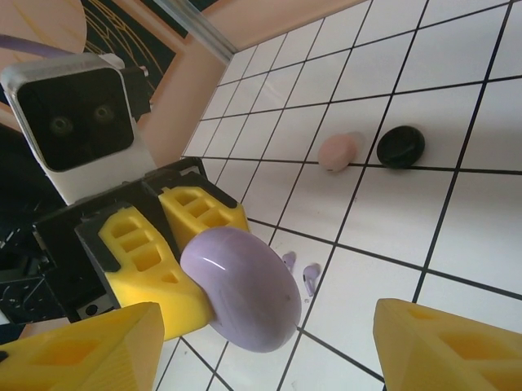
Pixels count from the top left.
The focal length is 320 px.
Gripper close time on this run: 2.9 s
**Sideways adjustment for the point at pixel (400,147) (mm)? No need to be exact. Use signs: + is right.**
141

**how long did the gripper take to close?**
2.9 s

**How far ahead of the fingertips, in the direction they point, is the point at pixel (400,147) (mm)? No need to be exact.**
254

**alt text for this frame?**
A glossy purple rounded object by yellow gripper fingers over a white tiled surface, with small pink and black objects nearby.

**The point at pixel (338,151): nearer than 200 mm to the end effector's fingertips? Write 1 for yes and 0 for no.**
0

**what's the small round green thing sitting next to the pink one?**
The round thing next to the pink one is black, not green.

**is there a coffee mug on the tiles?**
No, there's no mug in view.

